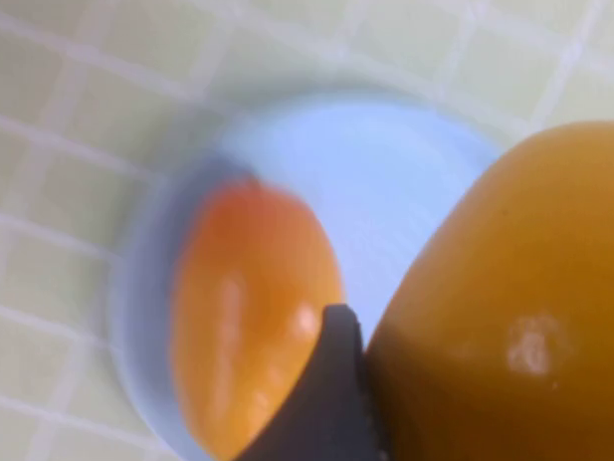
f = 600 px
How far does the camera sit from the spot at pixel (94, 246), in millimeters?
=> 246
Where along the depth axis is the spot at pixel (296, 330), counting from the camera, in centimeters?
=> 20.5
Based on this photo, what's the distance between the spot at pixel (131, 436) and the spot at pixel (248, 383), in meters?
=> 0.087
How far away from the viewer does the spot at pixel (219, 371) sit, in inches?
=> 8.1
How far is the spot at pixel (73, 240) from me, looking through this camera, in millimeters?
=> 245
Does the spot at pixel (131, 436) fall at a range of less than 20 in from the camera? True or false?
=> True.
